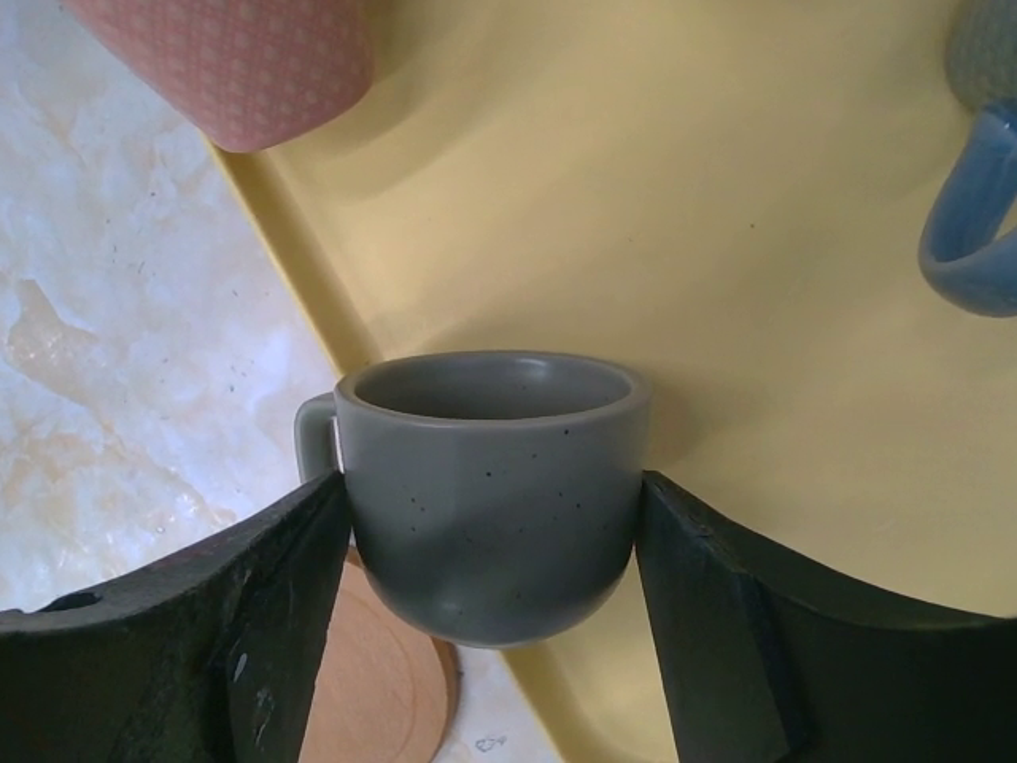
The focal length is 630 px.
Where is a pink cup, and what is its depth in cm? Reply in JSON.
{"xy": [259, 72], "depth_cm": 12.1}
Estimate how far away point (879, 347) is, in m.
0.151
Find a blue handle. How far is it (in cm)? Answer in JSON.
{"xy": [970, 266], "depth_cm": 9.2}
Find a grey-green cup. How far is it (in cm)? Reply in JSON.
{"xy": [493, 464], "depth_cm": 10.5}
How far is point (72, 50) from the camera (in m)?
0.177
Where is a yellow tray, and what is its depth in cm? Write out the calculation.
Pixel: (679, 189)
Edges: (304, 305), (947, 305)
Apparent size = 947 - 304 = 643 px
Actual size ≈ 16.1 cm
Depth = focal length × actual size / apparent size = 630 × 16.1 / 643 = 15.8 cm
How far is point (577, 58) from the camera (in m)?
0.151
